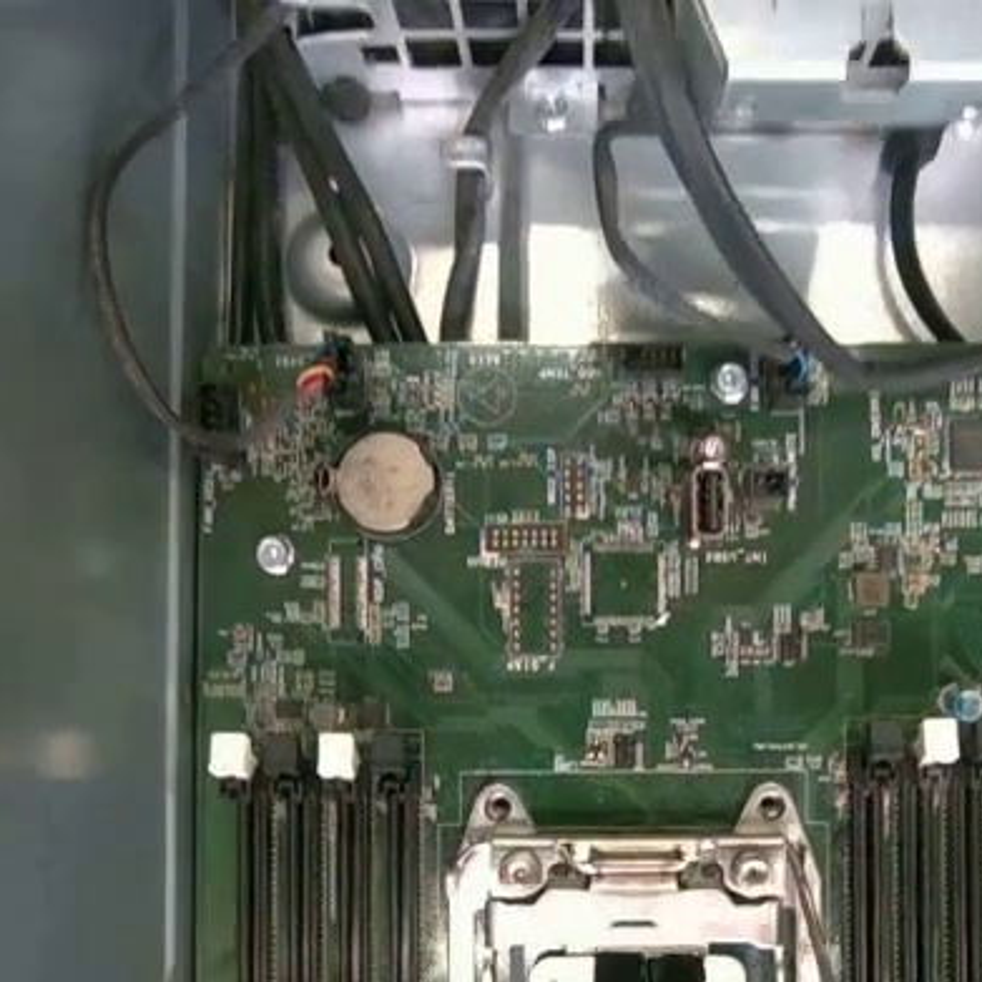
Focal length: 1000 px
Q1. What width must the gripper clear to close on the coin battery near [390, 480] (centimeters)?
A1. 2.0 centimeters.

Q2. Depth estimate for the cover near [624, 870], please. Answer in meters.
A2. 0.198 meters.

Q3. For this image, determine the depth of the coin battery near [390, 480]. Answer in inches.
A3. 7.9 inches.

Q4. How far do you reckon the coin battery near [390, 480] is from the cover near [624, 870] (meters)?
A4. 0.091 meters.

